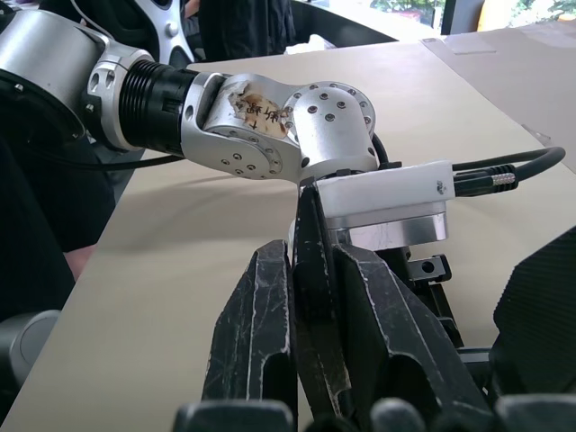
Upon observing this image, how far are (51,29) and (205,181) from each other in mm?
147

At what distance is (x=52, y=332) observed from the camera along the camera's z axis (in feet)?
0.676

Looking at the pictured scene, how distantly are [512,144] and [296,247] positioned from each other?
0.990ft

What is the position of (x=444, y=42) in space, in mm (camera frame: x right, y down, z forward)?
(232, -254, 518)

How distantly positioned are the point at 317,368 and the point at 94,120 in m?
0.212

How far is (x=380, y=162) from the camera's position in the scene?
21.3 cm

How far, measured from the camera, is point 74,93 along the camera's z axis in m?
0.214

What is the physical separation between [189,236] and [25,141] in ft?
0.416

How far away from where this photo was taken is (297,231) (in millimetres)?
84

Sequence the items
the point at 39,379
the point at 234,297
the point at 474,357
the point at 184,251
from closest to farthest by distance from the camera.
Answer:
1. the point at 234,297
2. the point at 474,357
3. the point at 39,379
4. the point at 184,251

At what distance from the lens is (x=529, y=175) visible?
0.128 metres

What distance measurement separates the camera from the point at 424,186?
121 mm

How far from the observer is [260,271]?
7.5 cm

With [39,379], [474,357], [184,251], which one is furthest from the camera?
[184,251]

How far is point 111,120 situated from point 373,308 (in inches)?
8.27

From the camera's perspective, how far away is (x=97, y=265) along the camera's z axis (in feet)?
0.802

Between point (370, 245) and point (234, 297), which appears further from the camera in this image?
point (370, 245)

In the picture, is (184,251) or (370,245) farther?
(184,251)

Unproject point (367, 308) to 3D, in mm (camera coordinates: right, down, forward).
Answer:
(15, 18, 67)

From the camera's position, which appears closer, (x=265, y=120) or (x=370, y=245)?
(x=370, y=245)

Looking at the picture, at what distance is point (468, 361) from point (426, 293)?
0.185 feet

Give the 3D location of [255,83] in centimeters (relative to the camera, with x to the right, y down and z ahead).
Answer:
(-2.0, -8.1, 21.8)

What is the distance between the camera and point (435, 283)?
0.158m
